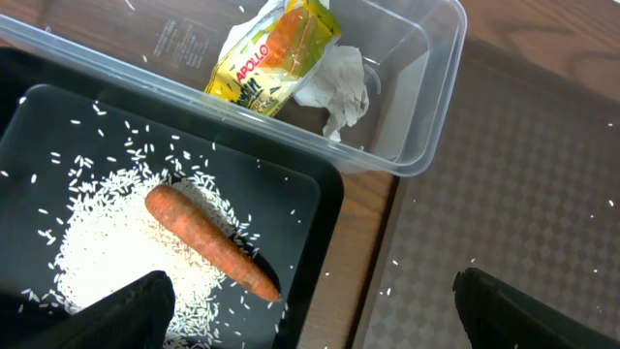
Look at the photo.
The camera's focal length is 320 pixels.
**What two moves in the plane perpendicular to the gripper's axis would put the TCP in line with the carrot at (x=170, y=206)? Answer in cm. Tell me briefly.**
The gripper should go 10.1 centimeters left and 4.8 centimeters down.

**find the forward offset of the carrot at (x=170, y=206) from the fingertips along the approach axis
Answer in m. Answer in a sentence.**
Ignoring sideways offset, the carrot at (x=170, y=206) is ahead of the fingertips along the gripper's axis by 0.122 meters.

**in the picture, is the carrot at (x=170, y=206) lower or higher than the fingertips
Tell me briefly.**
In the picture, the carrot at (x=170, y=206) appears higher than the fingertips.

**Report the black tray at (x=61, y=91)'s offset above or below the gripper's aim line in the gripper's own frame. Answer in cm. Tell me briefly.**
It's 2.3 centimeters up in the gripper's frame.

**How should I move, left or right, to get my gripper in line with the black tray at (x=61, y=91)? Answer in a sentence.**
Relative to my fingers, the black tray at (x=61, y=91) is on my left.

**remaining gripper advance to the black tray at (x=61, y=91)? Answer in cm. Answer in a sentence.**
Only counting the approach direction, the black tray at (x=61, y=91) is forward of the fingertip plane by 17.9 centimeters.

